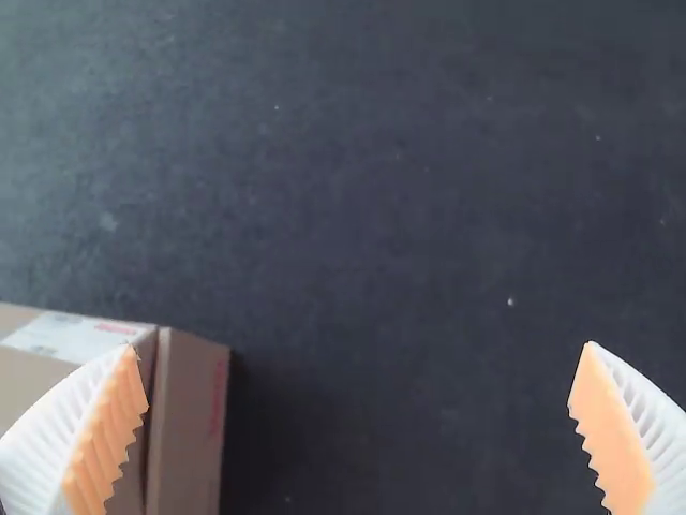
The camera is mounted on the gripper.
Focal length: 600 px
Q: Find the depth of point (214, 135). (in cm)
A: 39cm
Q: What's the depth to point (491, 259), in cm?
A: 34cm
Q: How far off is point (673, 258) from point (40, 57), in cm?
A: 55cm
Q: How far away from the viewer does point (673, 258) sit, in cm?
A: 32cm
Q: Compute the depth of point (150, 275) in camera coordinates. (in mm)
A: 370mm
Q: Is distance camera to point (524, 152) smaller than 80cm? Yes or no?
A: yes
